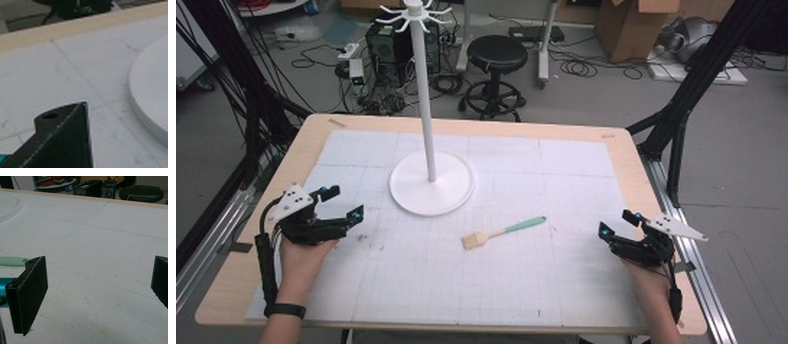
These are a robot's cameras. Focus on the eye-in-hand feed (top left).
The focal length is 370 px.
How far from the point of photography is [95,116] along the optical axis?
271 mm

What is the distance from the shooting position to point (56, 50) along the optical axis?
1.218 ft

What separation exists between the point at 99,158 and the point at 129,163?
0.065ft

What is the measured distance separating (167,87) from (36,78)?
11.2cm

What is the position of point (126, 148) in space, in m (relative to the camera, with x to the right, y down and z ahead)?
(0.027, 0.041, 0.238)

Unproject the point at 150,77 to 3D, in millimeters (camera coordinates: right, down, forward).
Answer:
(51, -6, 288)

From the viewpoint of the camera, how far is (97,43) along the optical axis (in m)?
0.37

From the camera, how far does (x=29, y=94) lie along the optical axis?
1.014 ft

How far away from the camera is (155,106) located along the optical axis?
0.25m

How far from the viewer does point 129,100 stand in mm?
282

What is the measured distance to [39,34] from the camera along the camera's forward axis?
1.342 ft

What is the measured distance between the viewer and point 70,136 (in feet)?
0.31

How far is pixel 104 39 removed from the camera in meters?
0.38

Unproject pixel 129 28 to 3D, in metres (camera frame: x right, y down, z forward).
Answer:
(0.049, -0.060, 0.399)
